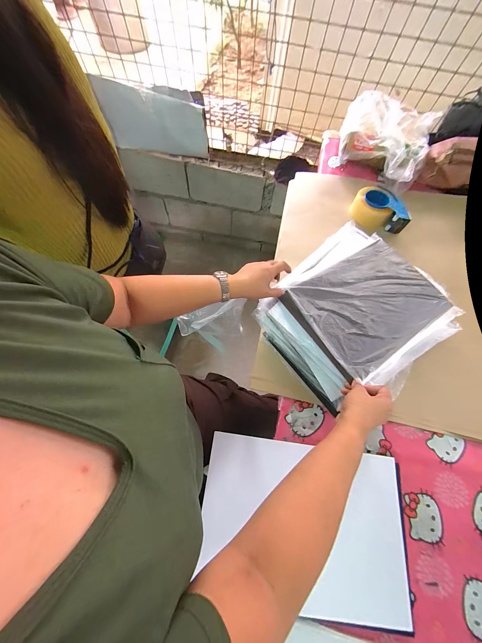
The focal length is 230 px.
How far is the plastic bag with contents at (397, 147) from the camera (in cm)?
77.5
